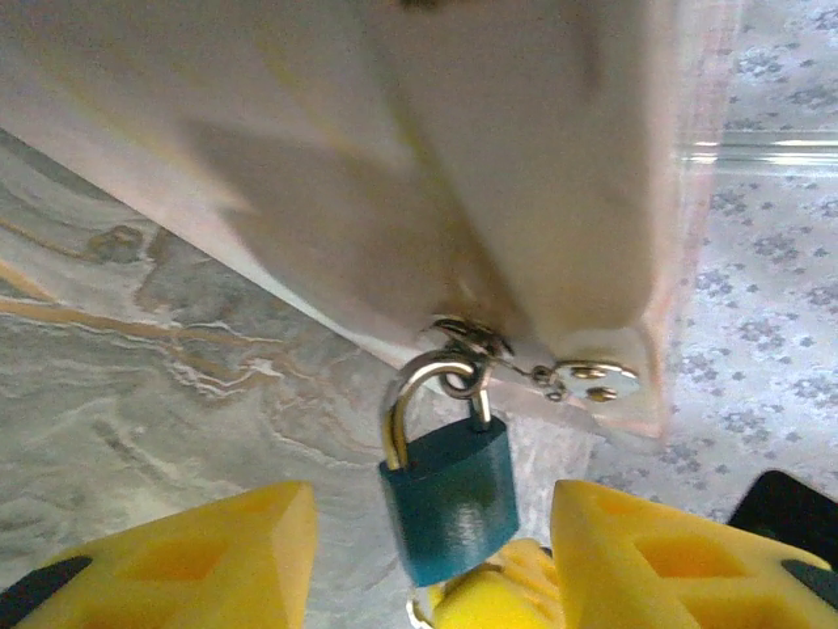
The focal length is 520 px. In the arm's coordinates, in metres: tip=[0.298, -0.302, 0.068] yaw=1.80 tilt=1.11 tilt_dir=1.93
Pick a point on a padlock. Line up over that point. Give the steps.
Padlock: at (448, 492)
Where the gripper would land: (432, 508)
Offset right in the picture: about 0.001 m
Offset up in the picture: about 0.004 m
Picture right, in the arm's axes = (cos(yaw), sin(yaw)) = (cos(1.80), sin(1.80)) = (-0.227, 0.974)
Picture up, in the arm's axes = (-sin(yaw), cos(yaw)) = (-0.974, -0.227)
Move = offset right * picture right + offset up * picture up = 0.001 * (-0.227, 0.974) + 0.004 * (-0.974, -0.227) = (-0.004, 0.000) m
Goal = tip + move = (0.298, -0.302) + (-0.004, 0.000) = (0.294, -0.302) m
Length of the move = sqrt((-0.004)^2 + 0.000^2) = 0.004 m
Lined up before the move (within 0.02 m)? 0.004 < 0.02, so yes
